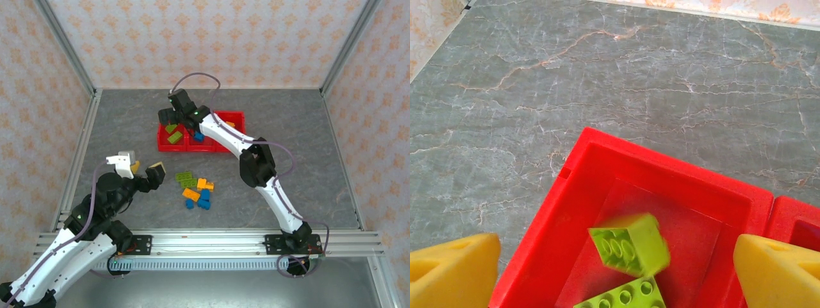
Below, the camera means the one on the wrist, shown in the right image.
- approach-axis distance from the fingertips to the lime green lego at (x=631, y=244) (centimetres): 5.7
